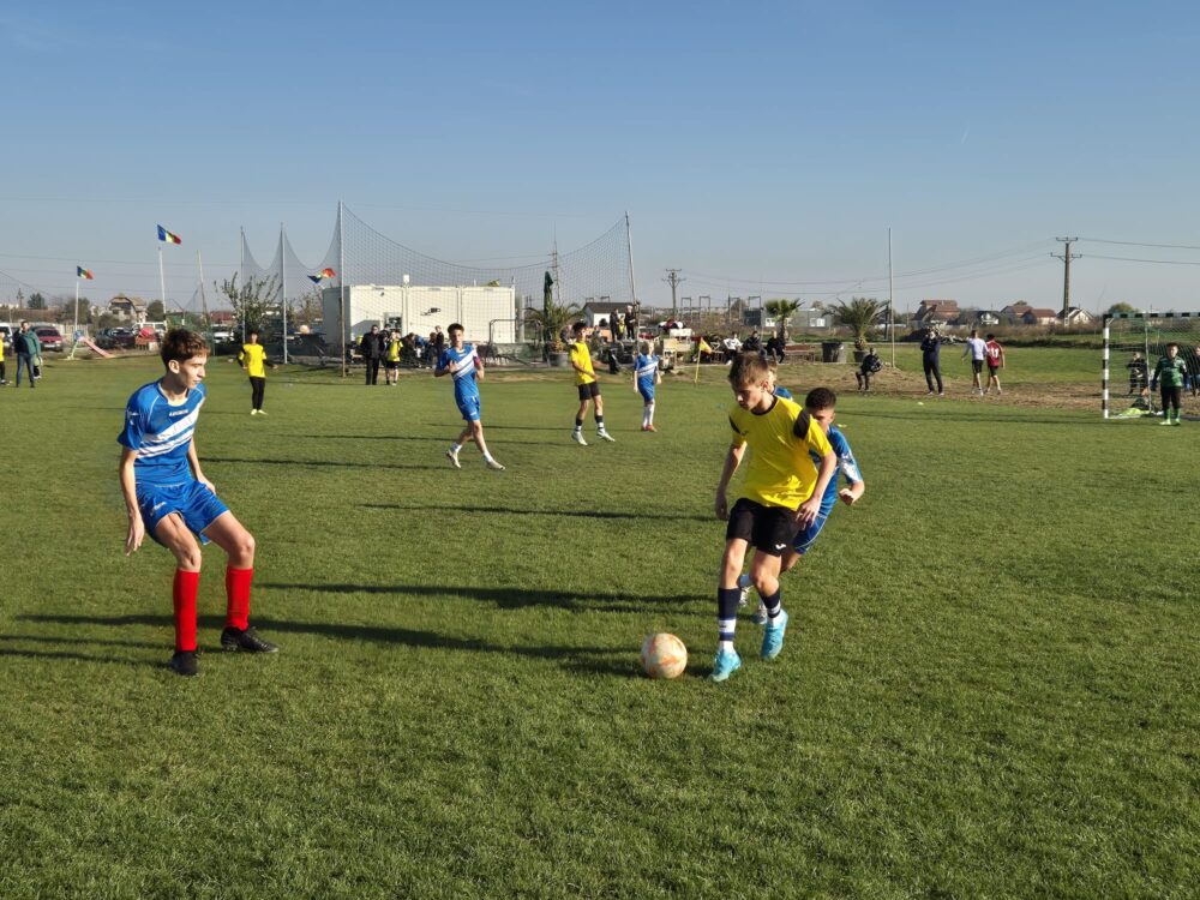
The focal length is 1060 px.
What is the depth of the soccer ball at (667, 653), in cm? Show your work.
Opposite edges: (640, 655), (688, 655)
Actual span ≈ 27.4 cm
Apparent span = 688 − 640 = 48 px
Distance = focal length × actual span / apparent span = 1060 × 27.4 / 48 = 605.1 cm
